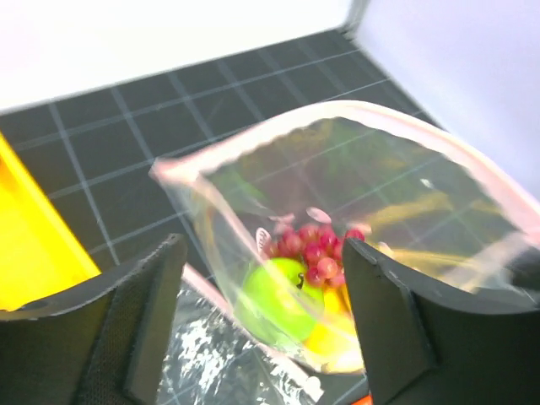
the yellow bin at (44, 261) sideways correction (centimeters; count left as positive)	29.1
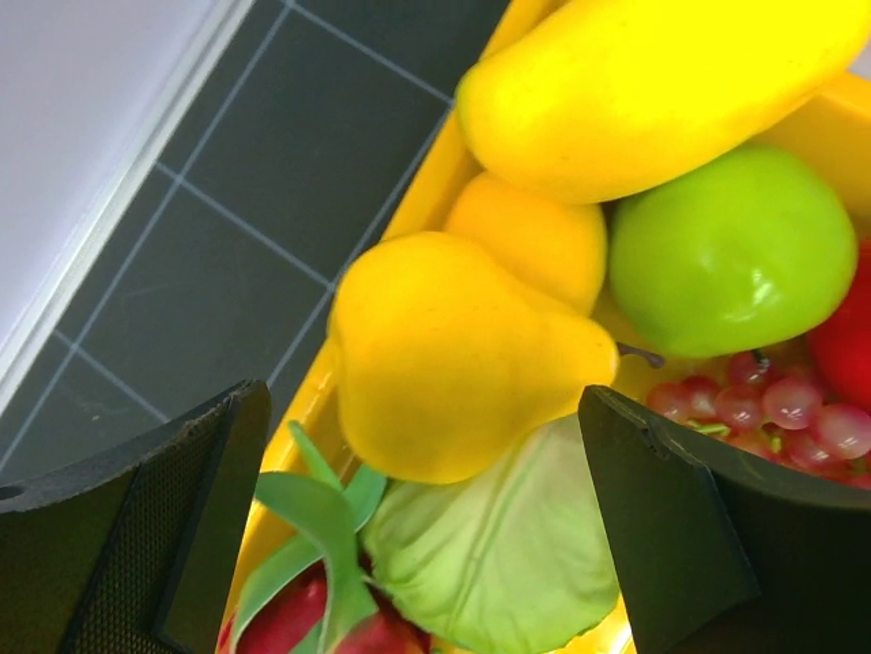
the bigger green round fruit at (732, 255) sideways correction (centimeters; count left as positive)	-9.8
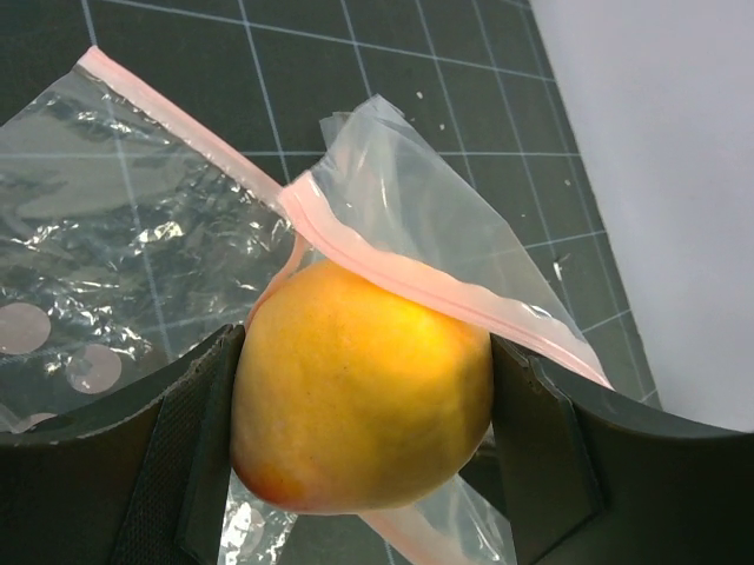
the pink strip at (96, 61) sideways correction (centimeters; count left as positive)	16.7
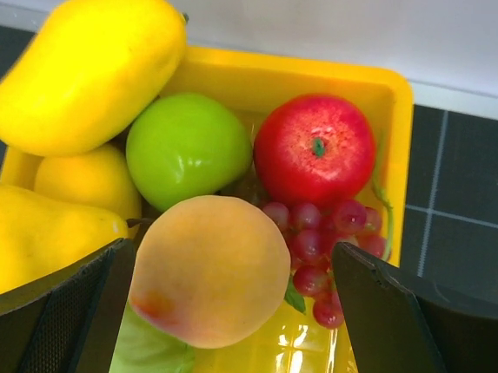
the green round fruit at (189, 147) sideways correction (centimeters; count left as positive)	2.6
